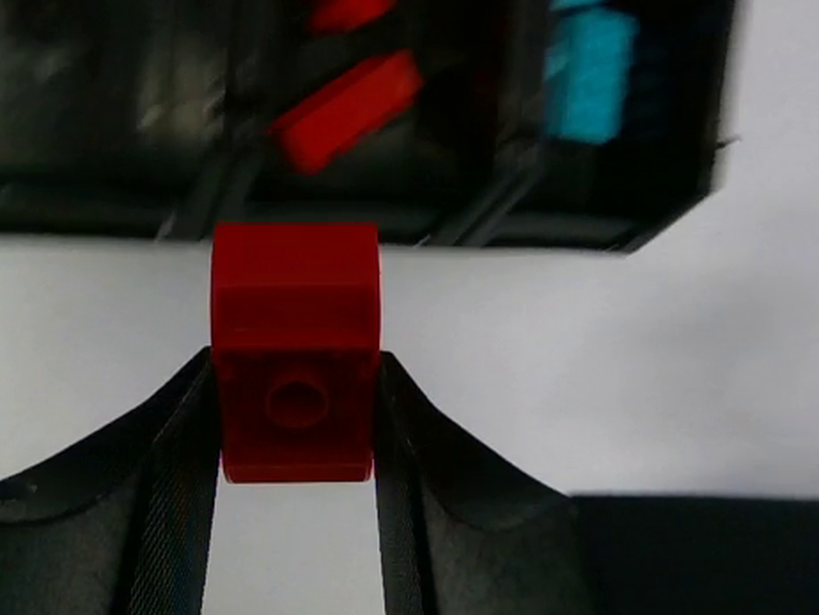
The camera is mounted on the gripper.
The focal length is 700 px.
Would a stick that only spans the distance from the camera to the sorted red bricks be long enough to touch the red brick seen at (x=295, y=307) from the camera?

Yes

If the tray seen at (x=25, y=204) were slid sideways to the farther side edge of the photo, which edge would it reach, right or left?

Right

